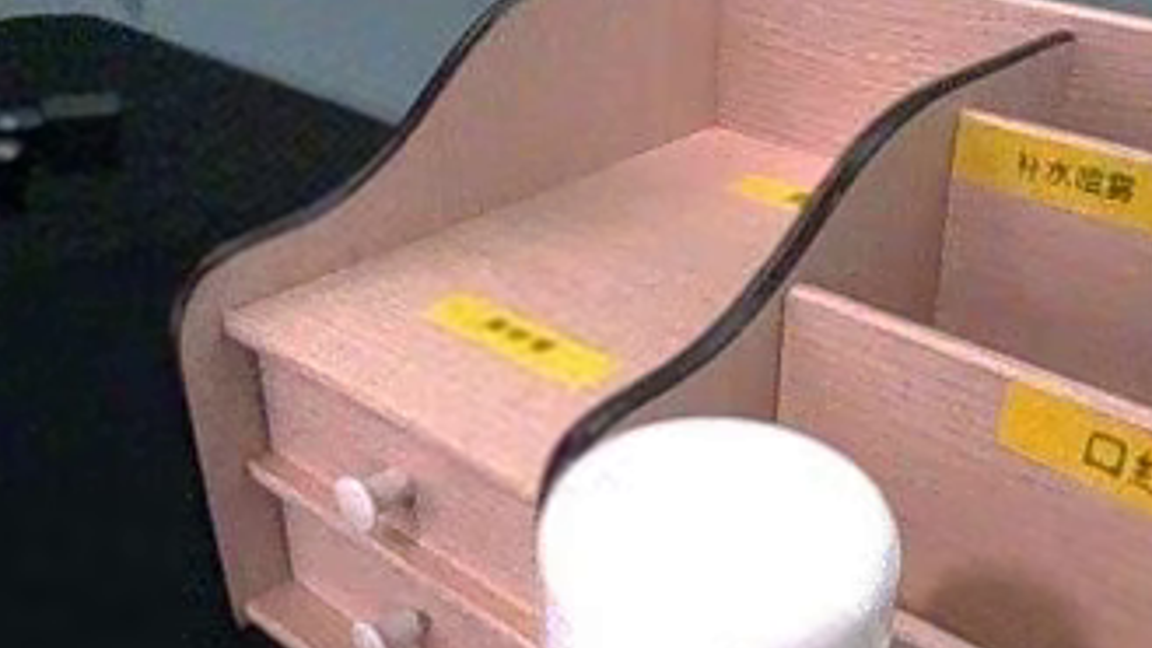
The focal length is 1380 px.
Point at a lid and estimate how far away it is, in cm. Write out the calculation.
Location: (719, 558)
Endpoints: (547, 619), (891, 619)
Span in pixels = 891 - 547 = 344 px
Physical span ≈ 3.2 cm
Depth = focal length · physical span / span in pixels = 1380 · 3.2 / 344 = 12.8 cm
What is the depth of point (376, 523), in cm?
28.3
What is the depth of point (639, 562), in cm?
13.4
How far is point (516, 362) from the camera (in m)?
0.287
